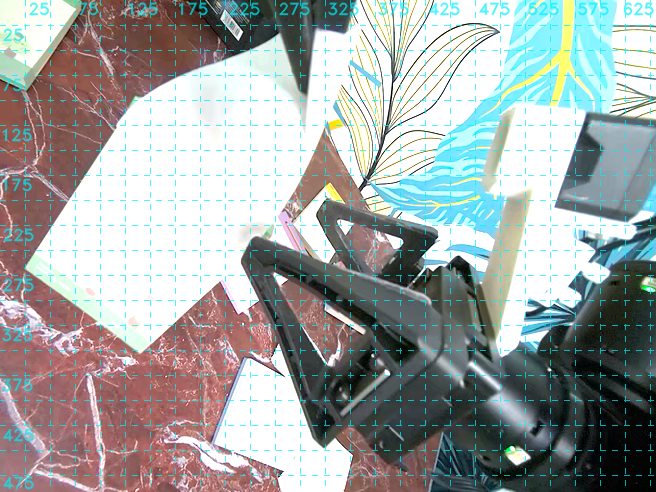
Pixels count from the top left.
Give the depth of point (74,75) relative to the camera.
Approx. 33.1 centimetres.
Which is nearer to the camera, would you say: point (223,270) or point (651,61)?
Point (223,270).
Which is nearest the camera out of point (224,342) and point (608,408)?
Point (608,408).
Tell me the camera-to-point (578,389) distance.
Approx. 14.2 centimetres.
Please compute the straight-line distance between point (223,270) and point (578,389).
Approx. 18.5 centimetres.
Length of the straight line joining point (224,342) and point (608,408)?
Approx. 34.7 centimetres.
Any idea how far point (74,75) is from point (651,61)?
Approx. 76.2 centimetres.
